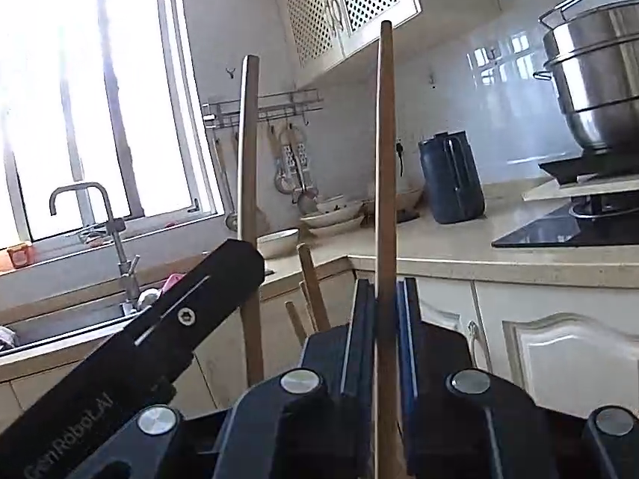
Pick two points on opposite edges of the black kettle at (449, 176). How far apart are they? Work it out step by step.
Real span ≈ 13.7 cm
Edge pixels: (425, 183), (477, 170)
Span in pixels = sqrt((477 - 425)^2 + (183 - 170)^2) = 54 px
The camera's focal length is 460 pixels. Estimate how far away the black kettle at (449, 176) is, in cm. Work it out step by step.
Depth = focal length * real span / span in pixels = 460 * 13.7 / 54 = 116.7 cm
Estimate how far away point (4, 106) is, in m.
1.16
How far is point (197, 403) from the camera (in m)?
0.85
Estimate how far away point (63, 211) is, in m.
1.28
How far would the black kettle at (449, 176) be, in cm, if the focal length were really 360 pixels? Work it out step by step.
Depth = focal length * real span / span in pixels = 360 * 13.7 / 54 = 91.3 cm
